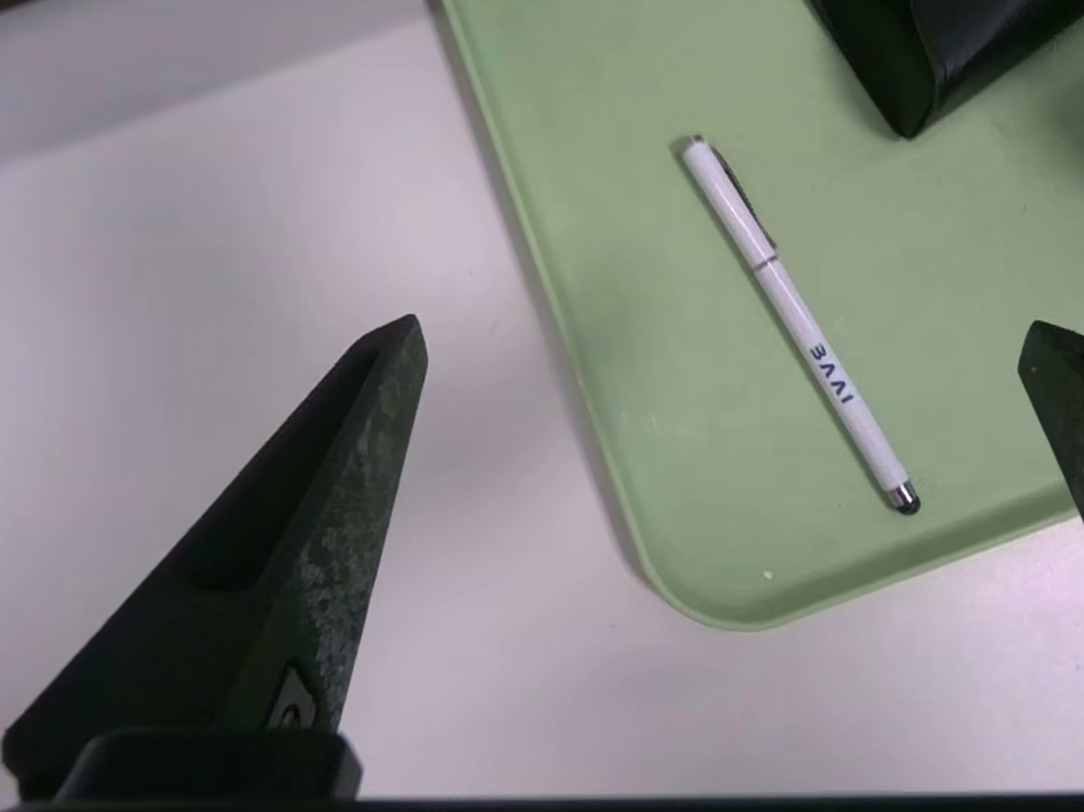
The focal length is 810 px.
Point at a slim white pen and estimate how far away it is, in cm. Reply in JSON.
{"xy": [796, 319], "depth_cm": 25.6}
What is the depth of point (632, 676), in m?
0.260
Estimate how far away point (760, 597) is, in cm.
26.0
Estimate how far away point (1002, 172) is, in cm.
26.4
